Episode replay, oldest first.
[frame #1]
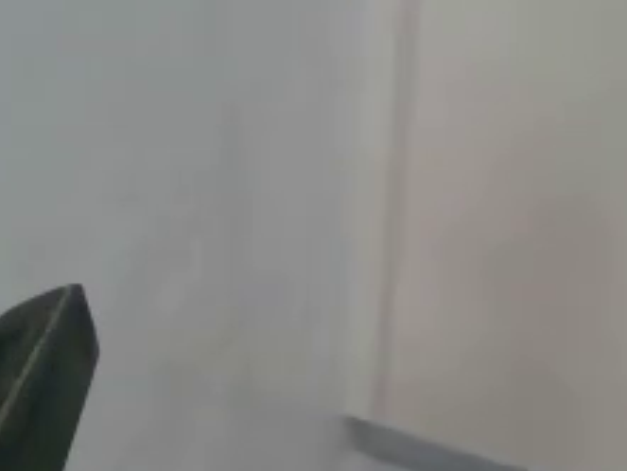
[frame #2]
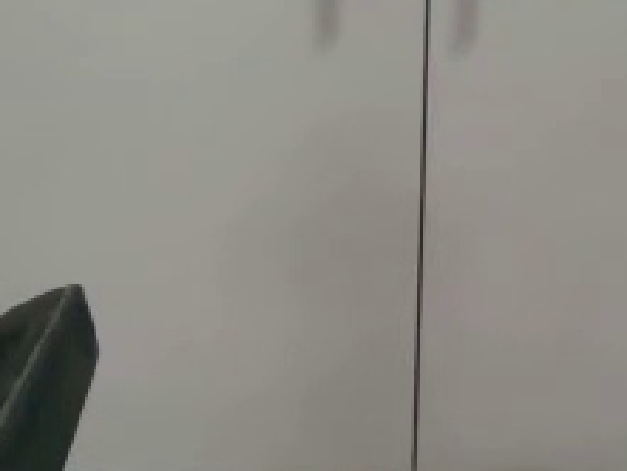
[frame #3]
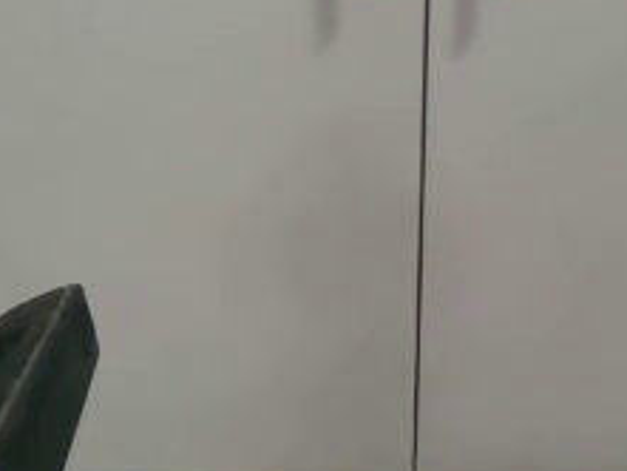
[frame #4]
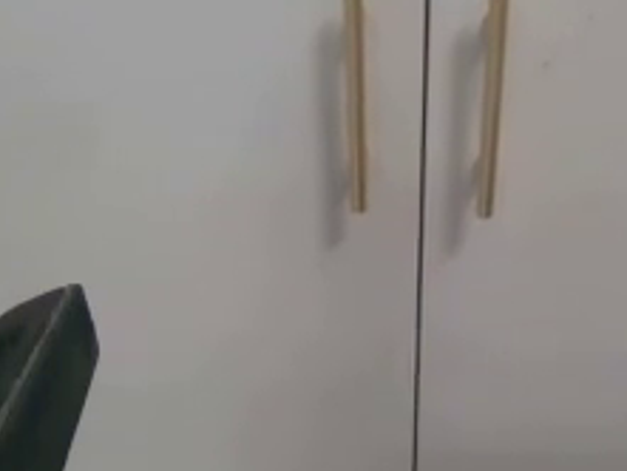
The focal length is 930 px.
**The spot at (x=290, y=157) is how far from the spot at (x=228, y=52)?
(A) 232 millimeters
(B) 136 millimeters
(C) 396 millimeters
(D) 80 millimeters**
D

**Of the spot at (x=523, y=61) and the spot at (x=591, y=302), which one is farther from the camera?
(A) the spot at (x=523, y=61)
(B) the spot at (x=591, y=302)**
B

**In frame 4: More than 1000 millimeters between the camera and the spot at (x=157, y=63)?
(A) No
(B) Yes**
A

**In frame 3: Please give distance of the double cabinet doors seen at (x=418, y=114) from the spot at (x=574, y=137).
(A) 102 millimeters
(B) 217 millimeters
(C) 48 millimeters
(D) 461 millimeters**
A

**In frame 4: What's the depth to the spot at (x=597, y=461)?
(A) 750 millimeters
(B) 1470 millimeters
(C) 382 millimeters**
A

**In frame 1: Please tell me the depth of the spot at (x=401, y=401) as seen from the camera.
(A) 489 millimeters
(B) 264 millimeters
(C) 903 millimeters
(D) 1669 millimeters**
C

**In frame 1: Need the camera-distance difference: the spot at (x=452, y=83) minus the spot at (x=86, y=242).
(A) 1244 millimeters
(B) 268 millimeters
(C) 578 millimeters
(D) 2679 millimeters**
B

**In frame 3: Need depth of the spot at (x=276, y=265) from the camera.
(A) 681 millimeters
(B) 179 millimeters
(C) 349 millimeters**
A

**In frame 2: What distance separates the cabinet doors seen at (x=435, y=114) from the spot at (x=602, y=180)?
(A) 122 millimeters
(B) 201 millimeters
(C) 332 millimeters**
A

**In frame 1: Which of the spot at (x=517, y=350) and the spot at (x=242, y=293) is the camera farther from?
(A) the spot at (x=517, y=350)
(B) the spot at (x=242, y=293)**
A

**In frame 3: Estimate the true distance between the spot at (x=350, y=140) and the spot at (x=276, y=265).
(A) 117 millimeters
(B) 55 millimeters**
A

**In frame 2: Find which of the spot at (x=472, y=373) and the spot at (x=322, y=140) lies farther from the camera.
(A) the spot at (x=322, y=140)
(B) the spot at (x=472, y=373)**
B

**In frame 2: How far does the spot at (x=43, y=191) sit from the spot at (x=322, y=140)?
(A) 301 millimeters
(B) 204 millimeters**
B

